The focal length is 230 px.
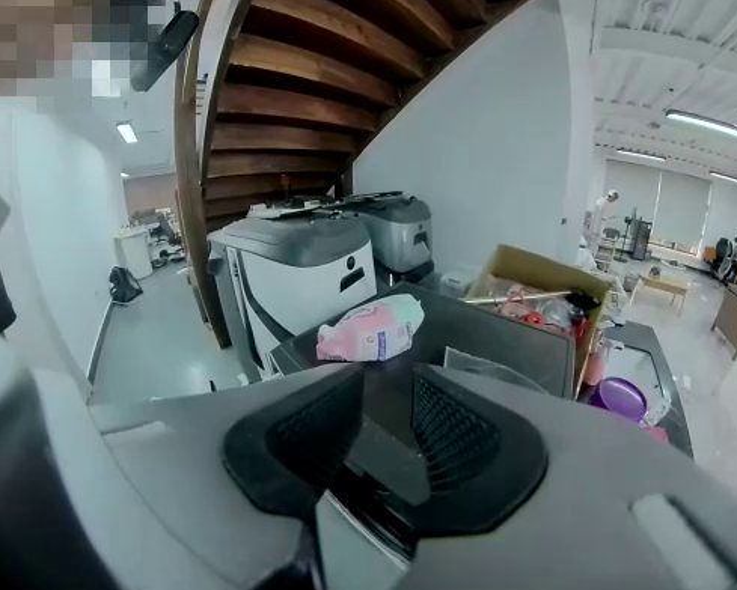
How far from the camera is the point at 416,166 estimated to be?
1432 mm

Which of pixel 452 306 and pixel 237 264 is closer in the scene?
pixel 452 306

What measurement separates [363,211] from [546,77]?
1.328 meters

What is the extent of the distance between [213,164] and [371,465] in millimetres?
1737

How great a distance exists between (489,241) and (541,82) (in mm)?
1035

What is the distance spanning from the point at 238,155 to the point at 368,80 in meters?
1.003

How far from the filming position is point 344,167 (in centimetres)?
185.9

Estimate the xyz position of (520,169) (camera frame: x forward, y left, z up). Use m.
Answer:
(1.021, -0.888, 0.705)

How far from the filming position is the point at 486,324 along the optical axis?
583 millimetres

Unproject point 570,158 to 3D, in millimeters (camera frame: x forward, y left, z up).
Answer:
(833, -1121, 711)

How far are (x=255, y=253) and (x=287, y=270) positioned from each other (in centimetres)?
13.1

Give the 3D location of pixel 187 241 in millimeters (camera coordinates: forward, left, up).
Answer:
(1295, 1226, 312)

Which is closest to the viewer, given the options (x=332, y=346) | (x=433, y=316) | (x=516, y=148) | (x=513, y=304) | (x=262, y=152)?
(x=332, y=346)

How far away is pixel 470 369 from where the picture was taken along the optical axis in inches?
17.20

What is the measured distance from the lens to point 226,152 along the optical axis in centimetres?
120.8

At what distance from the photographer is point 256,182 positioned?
162.0 cm

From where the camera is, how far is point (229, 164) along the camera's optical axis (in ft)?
4.144

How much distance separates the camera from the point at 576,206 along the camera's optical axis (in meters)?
1.157

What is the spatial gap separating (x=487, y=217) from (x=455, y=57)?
1.072 meters

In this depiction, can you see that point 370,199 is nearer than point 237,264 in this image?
No

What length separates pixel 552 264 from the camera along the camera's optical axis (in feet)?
2.662

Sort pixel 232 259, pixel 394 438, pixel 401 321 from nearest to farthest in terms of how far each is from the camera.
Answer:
1. pixel 394 438
2. pixel 401 321
3. pixel 232 259
